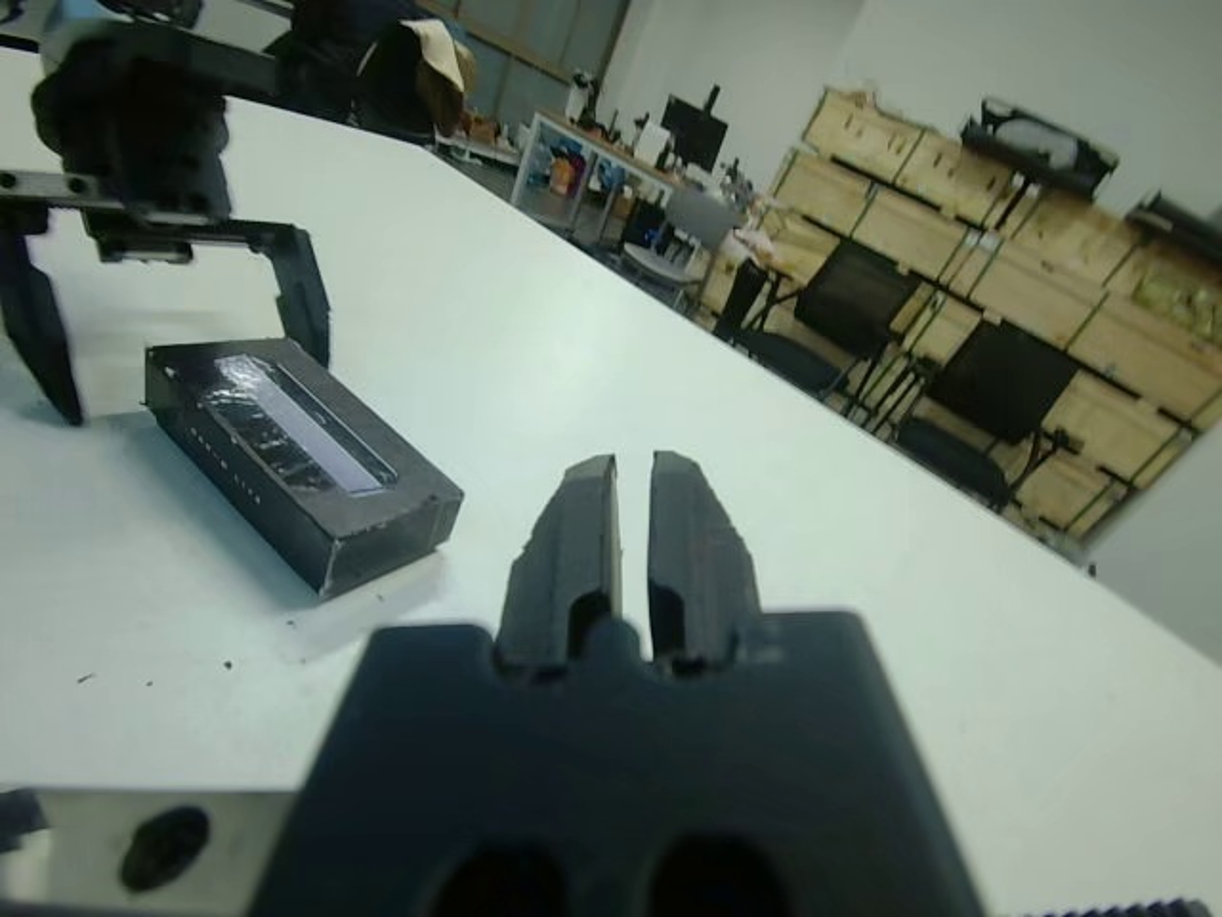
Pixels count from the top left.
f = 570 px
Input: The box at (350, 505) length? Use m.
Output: It measures roughly 0.117 metres.
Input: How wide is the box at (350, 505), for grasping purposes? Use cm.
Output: Something like 6.0 centimetres.
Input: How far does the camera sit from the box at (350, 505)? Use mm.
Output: About 186 millimetres.
